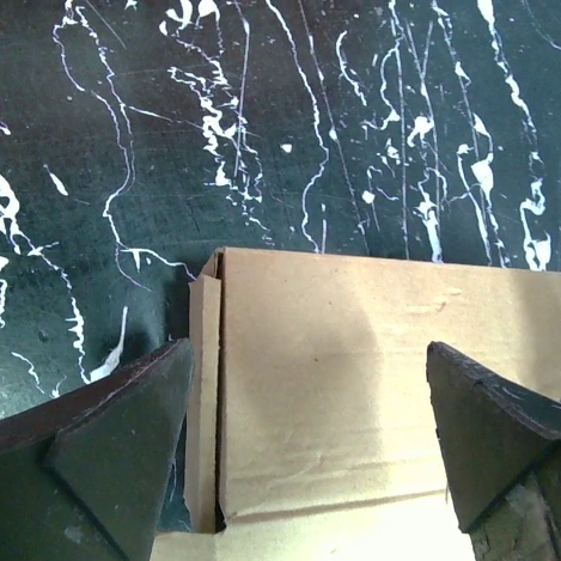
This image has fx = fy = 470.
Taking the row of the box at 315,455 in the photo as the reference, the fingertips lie above it.
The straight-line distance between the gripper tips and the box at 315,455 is 35 millimetres.
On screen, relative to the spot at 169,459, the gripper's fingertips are higher.
